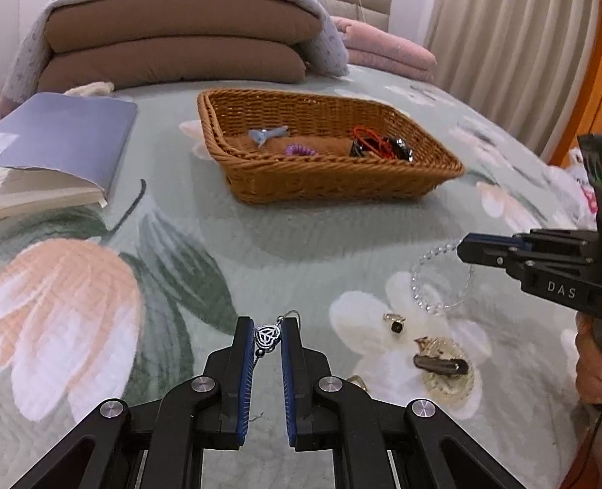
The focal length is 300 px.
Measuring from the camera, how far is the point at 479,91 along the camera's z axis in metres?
1.637

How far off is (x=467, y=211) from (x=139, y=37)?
2.225ft

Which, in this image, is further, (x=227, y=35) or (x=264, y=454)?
(x=227, y=35)

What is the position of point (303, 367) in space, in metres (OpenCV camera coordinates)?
(0.001, 0.038, 0.088)

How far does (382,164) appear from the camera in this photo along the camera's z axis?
0.264 m

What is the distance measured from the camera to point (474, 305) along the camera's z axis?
0.817 ft

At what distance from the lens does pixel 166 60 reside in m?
0.489

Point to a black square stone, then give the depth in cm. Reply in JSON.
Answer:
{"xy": [395, 324], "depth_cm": 20.3}

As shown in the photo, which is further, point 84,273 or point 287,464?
point 84,273

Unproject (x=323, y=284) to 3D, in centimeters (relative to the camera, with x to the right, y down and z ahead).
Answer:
(1.7, 3.0, 22.9)

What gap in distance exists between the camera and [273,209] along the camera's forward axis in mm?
281

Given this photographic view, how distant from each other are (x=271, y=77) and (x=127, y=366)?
26.80 inches

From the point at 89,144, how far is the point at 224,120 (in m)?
0.169

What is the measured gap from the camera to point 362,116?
417 millimetres

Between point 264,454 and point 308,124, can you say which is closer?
point 264,454

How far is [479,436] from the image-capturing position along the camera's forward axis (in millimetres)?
156

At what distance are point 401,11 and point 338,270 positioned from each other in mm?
2531

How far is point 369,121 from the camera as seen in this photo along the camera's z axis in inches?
16.66

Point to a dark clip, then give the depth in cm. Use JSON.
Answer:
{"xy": [443, 365], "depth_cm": 18.2}

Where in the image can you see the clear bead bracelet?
(441, 278)
